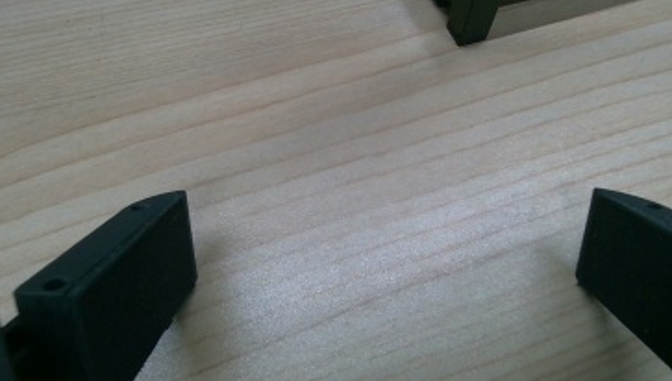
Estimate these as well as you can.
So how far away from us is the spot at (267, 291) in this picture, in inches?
Approximately 2.9 inches.
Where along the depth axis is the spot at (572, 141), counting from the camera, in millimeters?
It's roughly 87 millimeters from the lens.
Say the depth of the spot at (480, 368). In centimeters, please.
About 6.8 centimeters.
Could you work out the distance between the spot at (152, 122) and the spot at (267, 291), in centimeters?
It's about 4.7 centimeters.
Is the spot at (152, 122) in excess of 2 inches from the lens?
yep
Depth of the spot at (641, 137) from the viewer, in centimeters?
Its depth is about 8.7 centimeters.
